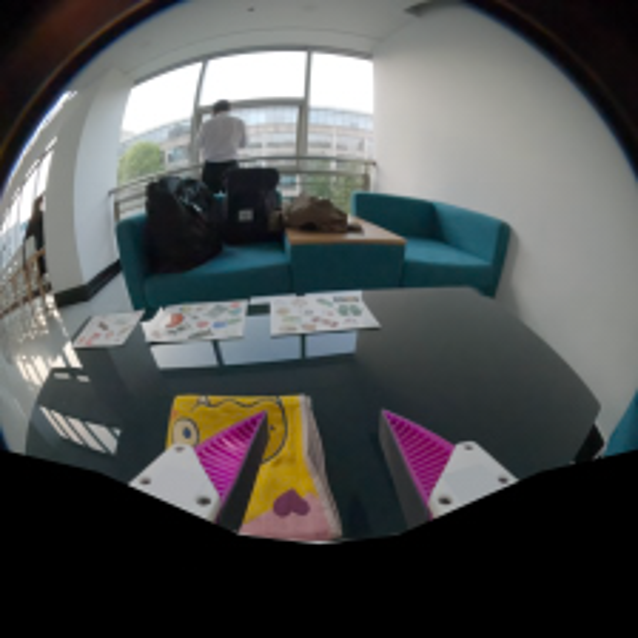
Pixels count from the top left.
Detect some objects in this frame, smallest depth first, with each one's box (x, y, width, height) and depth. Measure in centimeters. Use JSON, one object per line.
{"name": "yellow folded towel", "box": [165, 396, 177, 145], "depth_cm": 18.3}
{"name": "white sticker sheet", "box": [142, 299, 106, 43], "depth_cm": 48.2}
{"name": "white sticker sheet", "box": [271, 293, 108, 43], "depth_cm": 52.4}
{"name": "black bag", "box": [145, 177, 77, 96], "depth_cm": 77.9}
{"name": "teal sofa", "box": [117, 214, 174, 102], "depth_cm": 86.6}
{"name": "brown bag", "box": [282, 194, 65, 40], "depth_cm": 90.8}
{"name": "black bag", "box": [225, 168, 57, 77], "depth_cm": 112.1}
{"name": "teal sofa", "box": [350, 191, 160, 105], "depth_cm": 133.9}

